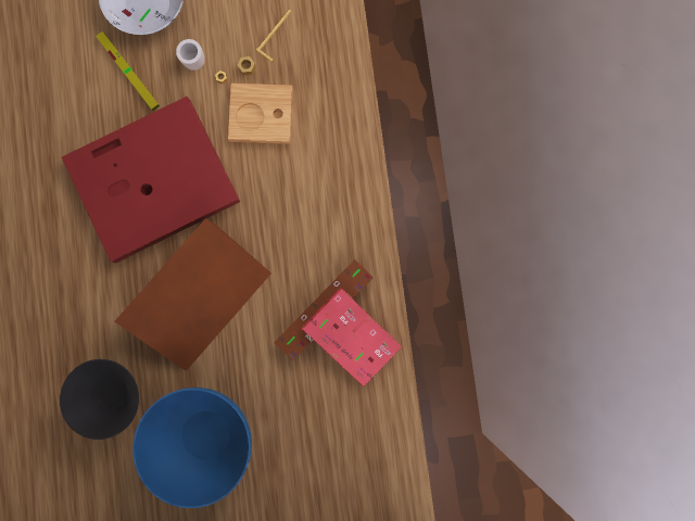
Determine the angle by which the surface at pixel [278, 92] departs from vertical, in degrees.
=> 90°
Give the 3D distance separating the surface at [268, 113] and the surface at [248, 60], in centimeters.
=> 7.4 cm
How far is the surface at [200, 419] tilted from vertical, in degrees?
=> 89°
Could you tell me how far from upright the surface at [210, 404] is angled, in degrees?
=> 46°
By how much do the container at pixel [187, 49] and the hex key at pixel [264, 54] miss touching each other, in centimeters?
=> 6.5 cm
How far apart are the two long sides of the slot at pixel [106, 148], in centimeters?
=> 1.0 cm
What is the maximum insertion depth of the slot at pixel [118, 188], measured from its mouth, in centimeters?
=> 0.4 cm
